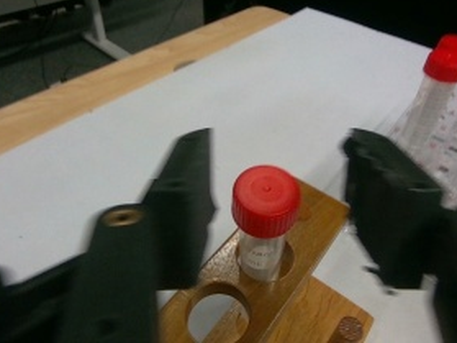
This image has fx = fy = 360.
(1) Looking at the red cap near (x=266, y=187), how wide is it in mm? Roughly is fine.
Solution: 19 mm.
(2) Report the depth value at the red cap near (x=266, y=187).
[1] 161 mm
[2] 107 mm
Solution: 2
